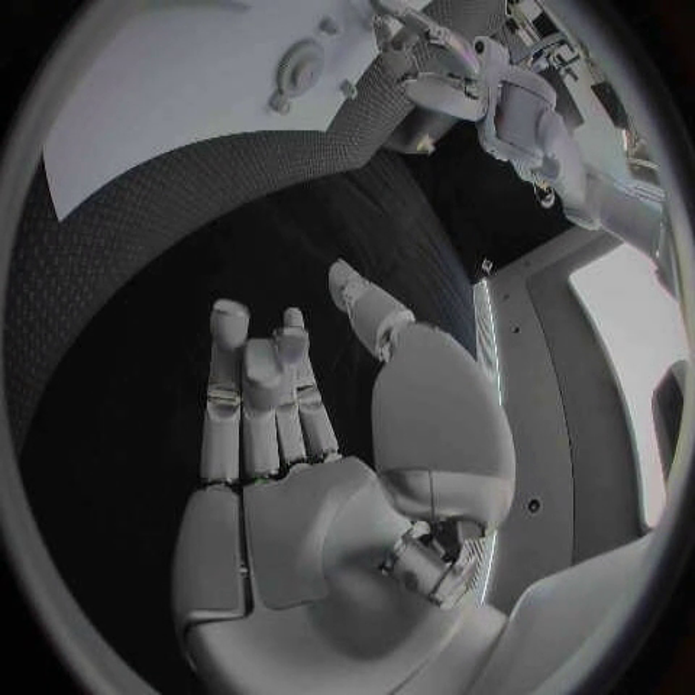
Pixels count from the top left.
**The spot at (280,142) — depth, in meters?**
Close to 0.225 meters.

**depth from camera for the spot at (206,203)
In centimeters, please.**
Around 19.8 centimeters.

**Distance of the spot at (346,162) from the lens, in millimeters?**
503 millimeters from the camera.

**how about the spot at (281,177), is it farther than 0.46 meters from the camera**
no

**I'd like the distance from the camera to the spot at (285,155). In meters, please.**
0.266 meters.

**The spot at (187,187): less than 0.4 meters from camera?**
yes

